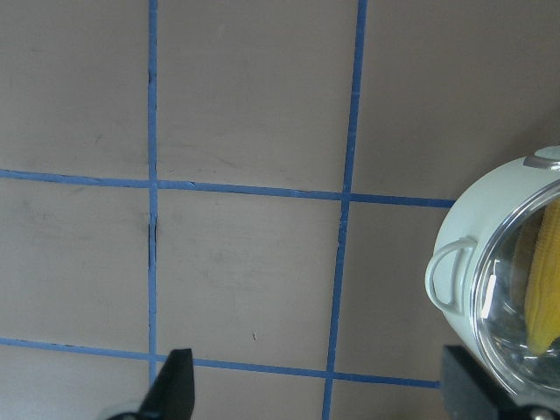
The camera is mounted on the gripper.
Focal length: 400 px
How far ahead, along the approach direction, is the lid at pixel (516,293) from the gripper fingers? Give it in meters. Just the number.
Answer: 0.274
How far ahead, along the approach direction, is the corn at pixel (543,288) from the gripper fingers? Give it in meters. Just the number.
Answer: 0.253
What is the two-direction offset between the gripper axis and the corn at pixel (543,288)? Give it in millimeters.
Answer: 258 right, 49 down
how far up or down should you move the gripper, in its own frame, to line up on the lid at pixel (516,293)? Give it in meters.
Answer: 0.061 down
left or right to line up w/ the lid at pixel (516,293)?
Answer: right
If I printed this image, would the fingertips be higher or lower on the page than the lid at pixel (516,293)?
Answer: lower
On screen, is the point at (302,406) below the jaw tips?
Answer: yes
